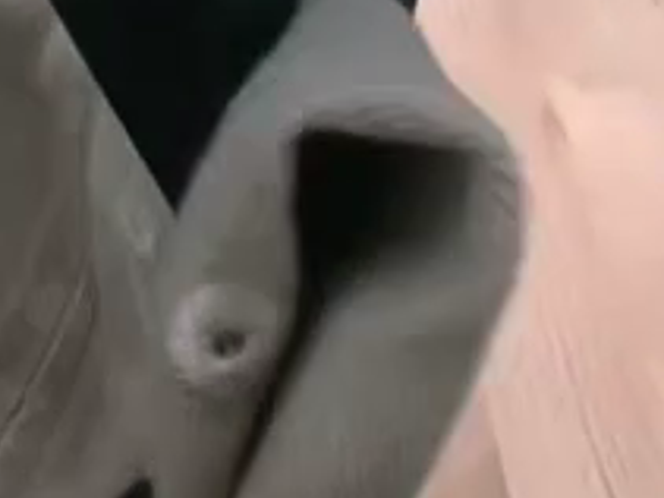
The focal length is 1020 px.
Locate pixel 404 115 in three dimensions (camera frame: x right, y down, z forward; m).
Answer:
(0.005, -0.009, 0.076)

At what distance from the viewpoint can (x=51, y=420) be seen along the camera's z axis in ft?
0.378

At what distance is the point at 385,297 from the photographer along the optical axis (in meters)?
0.077

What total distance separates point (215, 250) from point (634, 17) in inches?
13.03

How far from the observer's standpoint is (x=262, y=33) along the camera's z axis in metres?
0.101

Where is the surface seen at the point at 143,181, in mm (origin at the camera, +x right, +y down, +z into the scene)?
(-22, -8, 117)

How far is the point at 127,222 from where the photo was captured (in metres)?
0.118

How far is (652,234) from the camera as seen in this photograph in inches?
12.40

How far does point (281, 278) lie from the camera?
0.254 feet

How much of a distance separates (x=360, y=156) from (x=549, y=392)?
0.201 metres

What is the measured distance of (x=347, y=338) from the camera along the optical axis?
77 mm

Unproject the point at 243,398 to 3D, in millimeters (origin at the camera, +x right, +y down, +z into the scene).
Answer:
(-7, 12, 78)

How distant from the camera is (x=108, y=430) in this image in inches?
4.56

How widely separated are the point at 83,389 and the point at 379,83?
5.8 cm

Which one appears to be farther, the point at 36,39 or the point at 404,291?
the point at 36,39

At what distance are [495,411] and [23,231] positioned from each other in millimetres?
167

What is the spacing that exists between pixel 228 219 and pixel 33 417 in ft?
0.169

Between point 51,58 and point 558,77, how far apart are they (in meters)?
0.250

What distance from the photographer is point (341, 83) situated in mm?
78
